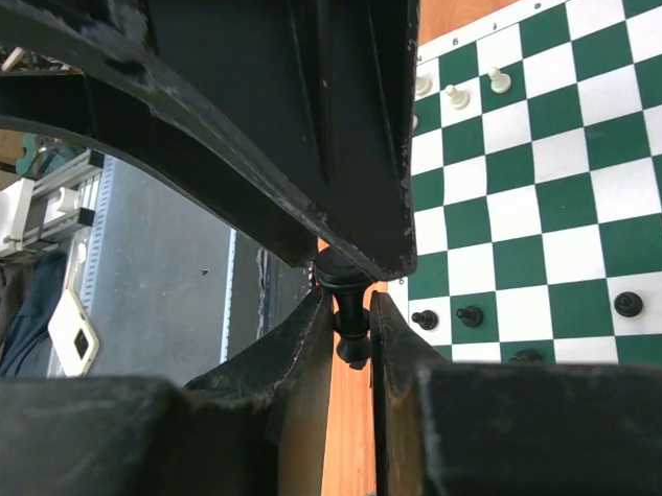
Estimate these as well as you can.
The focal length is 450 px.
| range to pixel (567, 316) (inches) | 11.2 |
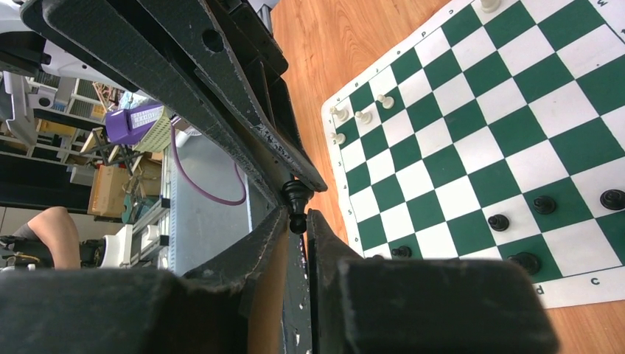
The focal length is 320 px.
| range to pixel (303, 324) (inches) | 17.6 |
